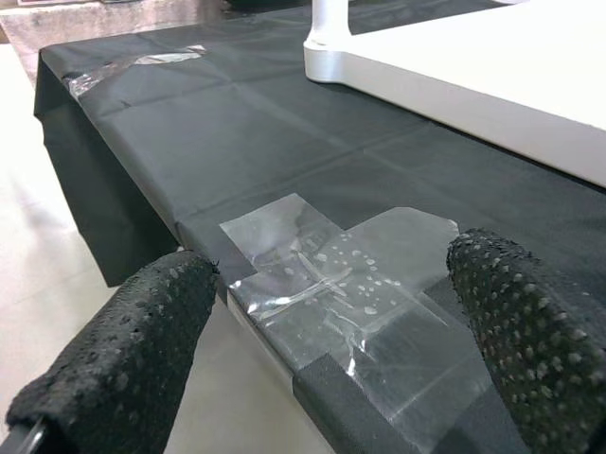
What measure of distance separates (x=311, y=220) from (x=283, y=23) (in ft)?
1.74

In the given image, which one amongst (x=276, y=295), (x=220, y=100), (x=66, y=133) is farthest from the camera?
(x=66, y=133)

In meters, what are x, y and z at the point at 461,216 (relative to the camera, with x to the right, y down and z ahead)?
(0.079, -0.005, 0.196)

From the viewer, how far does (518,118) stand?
0.832ft

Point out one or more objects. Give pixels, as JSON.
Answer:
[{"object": "clear plastic sheet", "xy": [322, 284]}]

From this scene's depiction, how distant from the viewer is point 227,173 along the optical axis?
235 millimetres

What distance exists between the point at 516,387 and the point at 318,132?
0.23 metres

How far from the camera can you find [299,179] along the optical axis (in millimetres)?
228

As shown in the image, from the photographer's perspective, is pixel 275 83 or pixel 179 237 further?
pixel 275 83

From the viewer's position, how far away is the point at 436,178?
22.6 cm

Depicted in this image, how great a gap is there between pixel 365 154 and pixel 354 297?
4.88 inches

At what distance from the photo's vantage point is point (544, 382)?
0.07 m

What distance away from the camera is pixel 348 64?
34.9cm

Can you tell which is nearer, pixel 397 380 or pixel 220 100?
pixel 397 380

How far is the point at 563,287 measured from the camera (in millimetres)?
68

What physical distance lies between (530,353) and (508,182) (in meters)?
0.18

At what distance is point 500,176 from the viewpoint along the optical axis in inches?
8.95

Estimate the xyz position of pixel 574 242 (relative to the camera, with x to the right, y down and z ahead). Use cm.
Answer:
(12.4, 0.8, 17.8)
